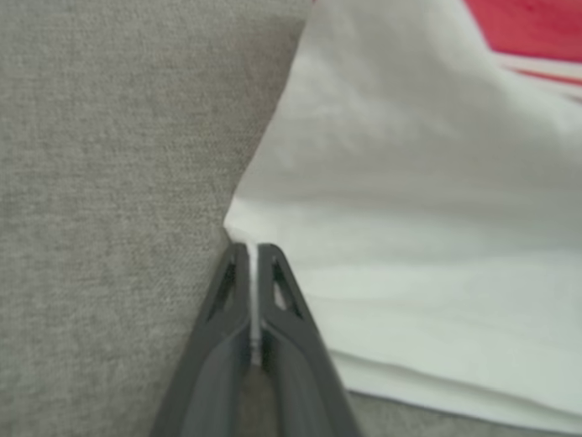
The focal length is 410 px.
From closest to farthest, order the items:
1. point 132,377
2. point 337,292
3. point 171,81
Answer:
point 132,377 < point 337,292 < point 171,81

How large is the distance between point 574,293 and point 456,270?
0.114 ft

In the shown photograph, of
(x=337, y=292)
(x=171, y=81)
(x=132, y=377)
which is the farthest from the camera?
(x=171, y=81)

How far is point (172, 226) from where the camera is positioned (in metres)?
0.10

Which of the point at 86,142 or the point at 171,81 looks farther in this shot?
the point at 171,81

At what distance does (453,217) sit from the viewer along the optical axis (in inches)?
4.14

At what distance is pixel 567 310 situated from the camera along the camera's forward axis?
0.11m

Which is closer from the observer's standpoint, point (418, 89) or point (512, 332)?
point (418, 89)

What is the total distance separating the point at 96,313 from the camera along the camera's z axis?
80mm

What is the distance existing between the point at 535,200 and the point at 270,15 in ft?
0.37

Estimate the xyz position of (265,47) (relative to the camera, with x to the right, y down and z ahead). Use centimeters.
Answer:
(-0.9, -5.9, 14.3)

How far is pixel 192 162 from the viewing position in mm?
106

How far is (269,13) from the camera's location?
0.512ft

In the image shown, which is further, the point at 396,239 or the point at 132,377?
the point at 396,239

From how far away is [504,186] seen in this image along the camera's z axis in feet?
0.32

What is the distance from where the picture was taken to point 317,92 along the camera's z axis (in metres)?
0.09

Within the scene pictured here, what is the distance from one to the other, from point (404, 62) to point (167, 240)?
0.06 m

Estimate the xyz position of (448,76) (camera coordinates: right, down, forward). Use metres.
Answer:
(0.030, -0.027, 0.082)

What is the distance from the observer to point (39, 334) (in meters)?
0.07

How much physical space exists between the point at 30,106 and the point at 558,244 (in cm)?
14.2

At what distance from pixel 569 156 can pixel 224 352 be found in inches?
3.21

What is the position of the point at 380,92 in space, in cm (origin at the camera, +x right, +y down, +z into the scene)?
(1.8, -2.6, 8.7)
